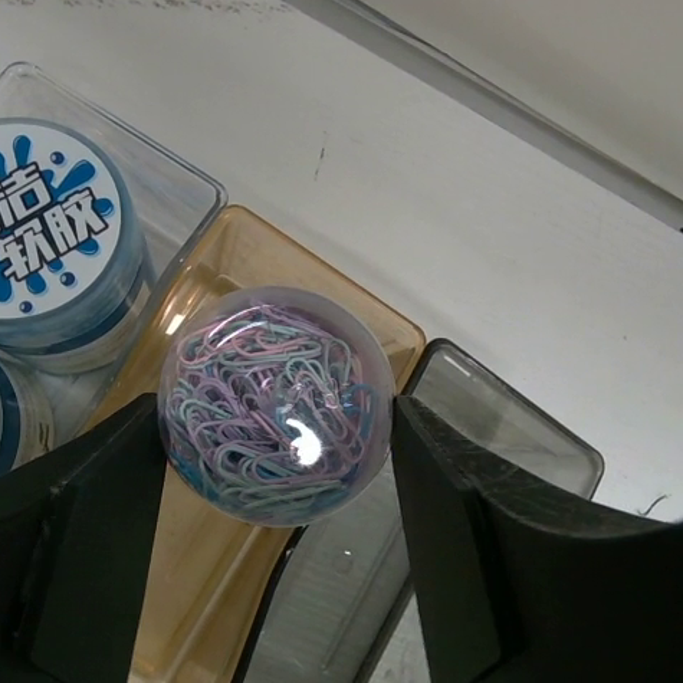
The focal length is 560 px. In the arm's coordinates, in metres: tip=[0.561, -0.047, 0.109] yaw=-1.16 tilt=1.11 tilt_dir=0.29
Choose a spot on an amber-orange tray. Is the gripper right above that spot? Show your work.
Amber-orange tray: pixel (199, 570)
Spot straight below the gripper: (279, 407)
Error right in the picture ≈ -0.015 m
Error up in the picture ≈ -0.056 m
Picture right, in the arm's axes = (cos(yaw), sin(yaw)) = (cos(-1.16), sin(-1.16)) = (0.399, -0.917)
Picture up, in the arm's axes = (-sin(yaw), cos(yaw)) = (0.917, 0.399)
Move = error right × picture right + error up × picture up = -0.015 × (0.399, -0.917) + (-0.056) × (0.917, 0.399) = (-0.057, -0.009) m
New position = tip + move = (0.561, -0.047) + (-0.057, -0.009) = (0.504, -0.056) m
Length of the move = √((-0.057)² + (-0.009)²) = 0.058 m
Lined up (within 0.02 m)? 0.058 ≥ 0.02, so no
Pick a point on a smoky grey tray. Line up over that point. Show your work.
Smoky grey tray: pixel (485, 426)
Spot straight below the gripper: (279, 407)
Error right in the picture ≈ 0.076 m
Error up in the picture ≈ -0.004 m
Picture right, in the arm's axes = (cos(yaw), sin(yaw)) = (cos(-1.16), sin(-1.16)) = (0.399, -0.917)
Picture up, in the arm's axes = (-sin(yaw), cos(yaw)) = (0.917, 0.399)
Move = error right × picture right + error up × picture up = 0.076 × (0.399, -0.917) + (-0.004) × (0.917, 0.399) = (0.027, -0.071) m
New position = tip + move = (0.561, -0.047) + (0.027, -0.071) = (0.588, -0.118) m
Length of the move = √(0.027² + (-0.071)²) = 0.076 m
Lined up before moving (within 0.02 m)? 0.076 ≥ 0.02, so no
